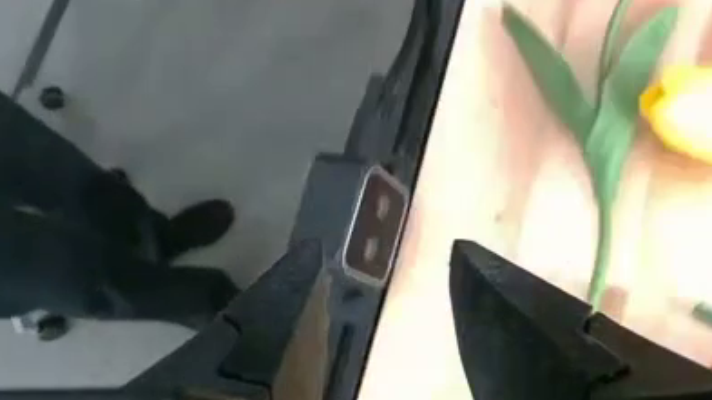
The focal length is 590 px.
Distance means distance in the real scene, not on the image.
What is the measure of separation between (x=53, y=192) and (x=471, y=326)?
972 millimetres

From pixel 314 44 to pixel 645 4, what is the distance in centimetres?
115.0

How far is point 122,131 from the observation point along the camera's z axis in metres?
1.501

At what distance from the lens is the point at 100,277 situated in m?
0.897

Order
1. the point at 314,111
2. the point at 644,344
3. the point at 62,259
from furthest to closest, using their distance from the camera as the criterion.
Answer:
the point at 314,111
the point at 62,259
the point at 644,344

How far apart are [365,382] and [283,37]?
123.7 centimetres

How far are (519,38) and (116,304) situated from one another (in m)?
0.844

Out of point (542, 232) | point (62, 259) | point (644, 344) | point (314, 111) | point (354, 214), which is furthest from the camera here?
point (314, 111)

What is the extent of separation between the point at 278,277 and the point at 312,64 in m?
1.295

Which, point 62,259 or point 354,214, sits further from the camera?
point 62,259

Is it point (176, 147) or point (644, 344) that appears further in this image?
point (176, 147)

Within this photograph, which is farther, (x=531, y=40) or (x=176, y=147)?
(x=176, y=147)

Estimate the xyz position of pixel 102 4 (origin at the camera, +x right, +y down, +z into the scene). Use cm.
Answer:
(-74.8, -57.6, 166.8)

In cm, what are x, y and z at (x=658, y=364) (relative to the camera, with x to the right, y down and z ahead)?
(3.2, 1.7, 6.3)

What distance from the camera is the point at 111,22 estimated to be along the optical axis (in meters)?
1.632

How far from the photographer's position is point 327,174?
0.759 ft

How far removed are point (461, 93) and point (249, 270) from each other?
1039 mm

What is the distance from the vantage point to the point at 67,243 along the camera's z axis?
2.779ft

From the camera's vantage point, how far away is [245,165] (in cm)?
133.4

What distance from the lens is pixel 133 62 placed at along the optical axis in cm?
155.5

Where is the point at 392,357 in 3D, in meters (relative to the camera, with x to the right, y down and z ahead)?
(0.015, 0.068, 0.259)

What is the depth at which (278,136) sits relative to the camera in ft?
4.336

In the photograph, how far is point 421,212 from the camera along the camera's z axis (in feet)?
0.889
